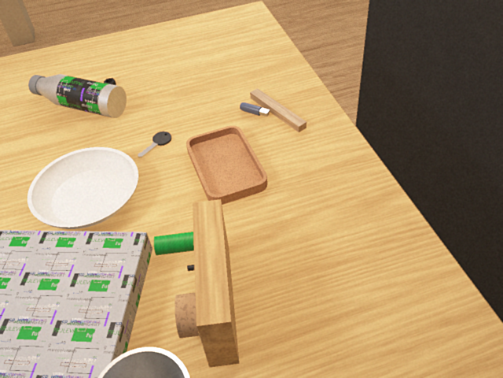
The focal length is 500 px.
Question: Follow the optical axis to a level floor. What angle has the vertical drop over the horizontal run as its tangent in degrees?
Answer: 47

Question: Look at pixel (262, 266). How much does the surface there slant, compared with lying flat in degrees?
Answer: 0

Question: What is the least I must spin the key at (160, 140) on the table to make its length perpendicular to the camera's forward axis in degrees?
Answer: 61

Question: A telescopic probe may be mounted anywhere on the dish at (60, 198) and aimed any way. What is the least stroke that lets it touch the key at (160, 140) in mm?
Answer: 26

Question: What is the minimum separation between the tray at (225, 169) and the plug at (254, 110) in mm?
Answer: 45

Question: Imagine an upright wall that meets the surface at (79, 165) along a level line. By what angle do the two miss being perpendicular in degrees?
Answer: 44

